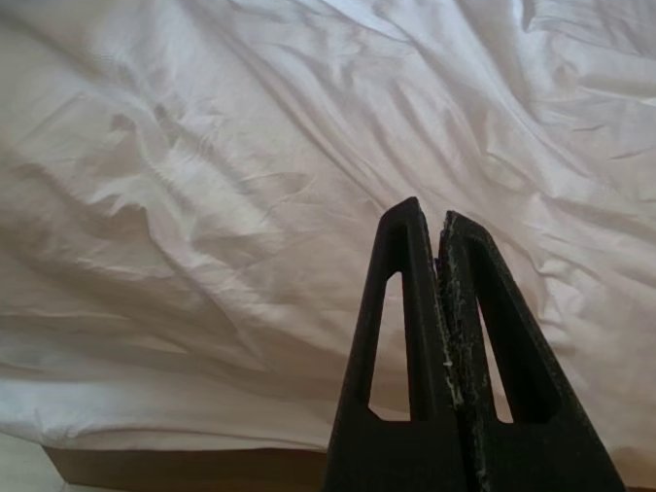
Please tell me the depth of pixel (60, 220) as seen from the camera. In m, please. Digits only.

0.439

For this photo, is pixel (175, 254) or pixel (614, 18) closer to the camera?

pixel (175, 254)

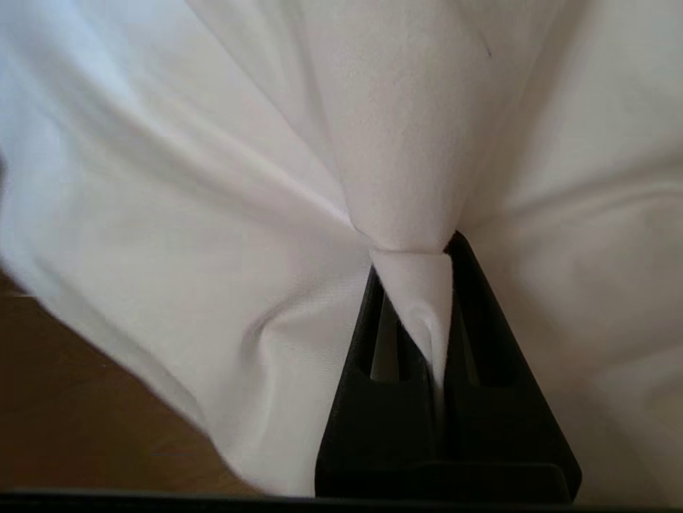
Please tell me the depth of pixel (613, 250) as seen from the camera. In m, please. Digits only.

0.133

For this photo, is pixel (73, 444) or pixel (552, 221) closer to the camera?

pixel (552, 221)

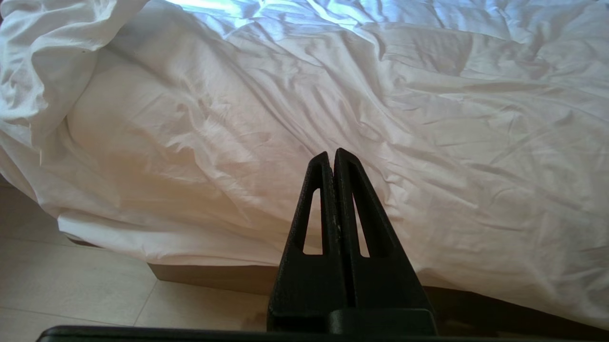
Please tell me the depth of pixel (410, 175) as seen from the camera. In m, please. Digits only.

0.386

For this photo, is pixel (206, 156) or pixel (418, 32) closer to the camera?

pixel (206, 156)

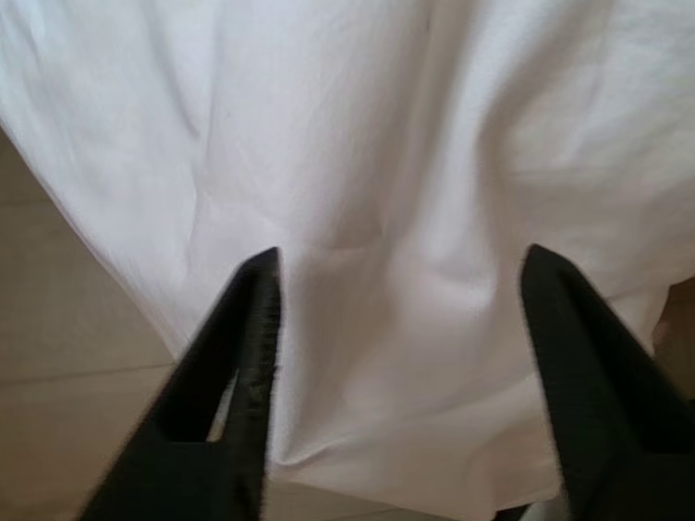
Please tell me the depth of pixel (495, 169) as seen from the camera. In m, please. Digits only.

0.158

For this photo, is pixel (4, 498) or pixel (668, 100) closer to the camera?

pixel (668, 100)

